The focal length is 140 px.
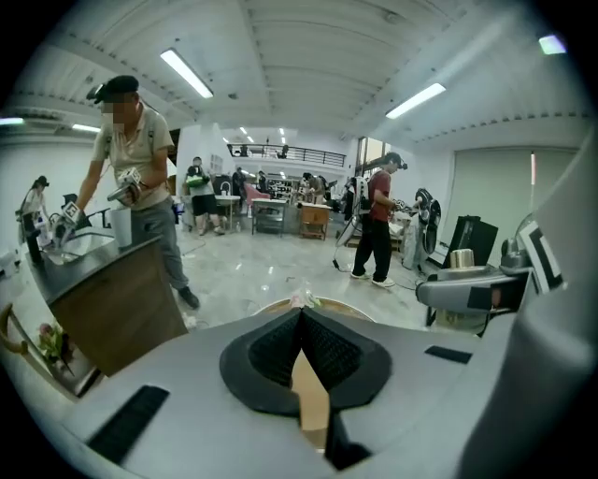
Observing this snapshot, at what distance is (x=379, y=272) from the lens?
4.905 ft

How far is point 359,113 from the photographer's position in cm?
223.0

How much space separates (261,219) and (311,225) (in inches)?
46.70

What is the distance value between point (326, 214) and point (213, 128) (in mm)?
3344

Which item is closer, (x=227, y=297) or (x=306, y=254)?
(x=227, y=297)

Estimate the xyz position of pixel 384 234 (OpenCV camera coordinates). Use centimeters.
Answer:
(90.9, -3.8, 139.2)

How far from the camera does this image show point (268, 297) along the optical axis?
123.0 centimetres

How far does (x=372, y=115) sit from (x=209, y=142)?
3640mm

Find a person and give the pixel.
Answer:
(141, 187)

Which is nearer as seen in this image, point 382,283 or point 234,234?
point 382,283

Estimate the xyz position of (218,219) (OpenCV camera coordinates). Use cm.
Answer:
(-163.4, -36.8, 257.1)

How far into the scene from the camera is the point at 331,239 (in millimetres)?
3357

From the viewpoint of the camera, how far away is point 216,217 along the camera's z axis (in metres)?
2.54

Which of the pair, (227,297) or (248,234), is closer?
(227,297)

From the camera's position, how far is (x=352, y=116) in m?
2.42

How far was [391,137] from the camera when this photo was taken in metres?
2.73

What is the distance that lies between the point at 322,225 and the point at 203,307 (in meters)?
2.76

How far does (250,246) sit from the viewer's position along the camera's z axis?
234.0 cm
